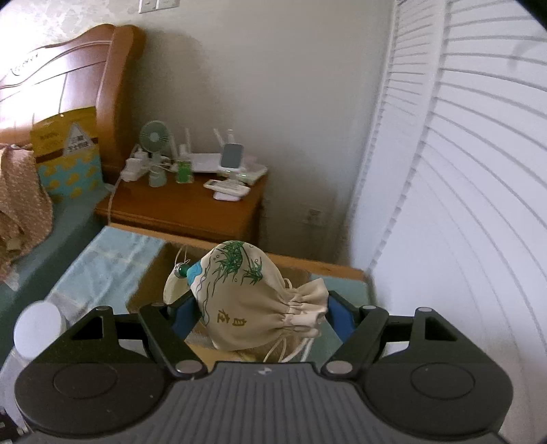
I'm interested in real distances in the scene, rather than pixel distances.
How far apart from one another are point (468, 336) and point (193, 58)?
100.4cm

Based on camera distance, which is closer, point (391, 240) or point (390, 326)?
point (390, 326)

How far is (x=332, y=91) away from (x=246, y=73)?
29.4 centimetres

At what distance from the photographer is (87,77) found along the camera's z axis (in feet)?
2.092

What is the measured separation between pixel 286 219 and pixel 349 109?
0.513 meters

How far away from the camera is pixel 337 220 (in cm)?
100.5

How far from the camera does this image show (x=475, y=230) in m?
0.191

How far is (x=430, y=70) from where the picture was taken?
0.873ft

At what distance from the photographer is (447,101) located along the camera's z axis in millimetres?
242

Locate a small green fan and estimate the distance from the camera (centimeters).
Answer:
(154,136), 68.8 centimeters

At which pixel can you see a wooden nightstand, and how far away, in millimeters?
(191, 208), 685 millimeters

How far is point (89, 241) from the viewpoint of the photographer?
675 millimetres

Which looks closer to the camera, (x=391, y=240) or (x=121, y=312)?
(x=121, y=312)

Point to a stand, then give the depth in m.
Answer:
(232, 155), 0.711 m

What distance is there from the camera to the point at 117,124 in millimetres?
703

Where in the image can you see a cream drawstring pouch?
[251,301]

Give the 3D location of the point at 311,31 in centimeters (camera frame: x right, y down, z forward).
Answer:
(13.6, -65.1, 61.0)

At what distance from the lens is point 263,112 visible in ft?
2.645

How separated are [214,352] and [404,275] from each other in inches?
11.20

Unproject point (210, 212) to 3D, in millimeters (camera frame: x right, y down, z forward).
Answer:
(-157, -64, 679)

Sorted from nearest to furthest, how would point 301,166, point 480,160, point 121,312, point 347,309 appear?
point 347,309
point 480,160
point 121,312
point 301,166
